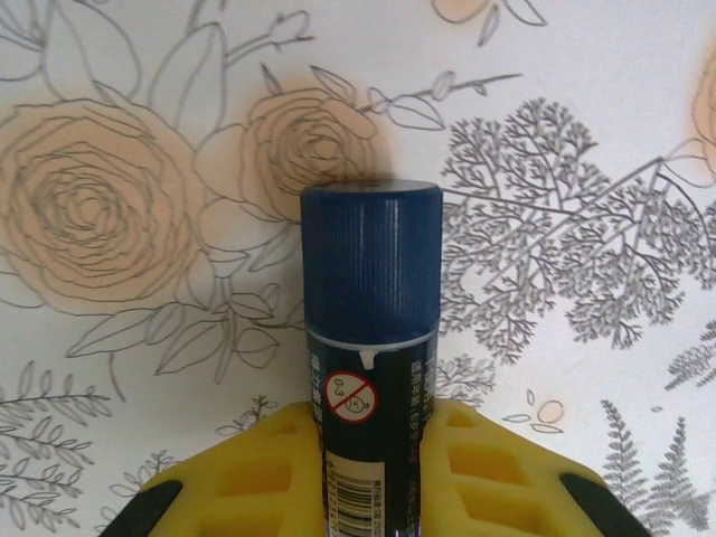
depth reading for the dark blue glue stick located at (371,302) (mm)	71
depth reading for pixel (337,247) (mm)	70
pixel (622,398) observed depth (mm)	118
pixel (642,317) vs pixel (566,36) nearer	pixel (566,36)
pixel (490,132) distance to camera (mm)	90
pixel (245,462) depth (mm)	72
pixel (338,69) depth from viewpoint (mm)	82
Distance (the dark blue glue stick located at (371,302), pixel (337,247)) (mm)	10
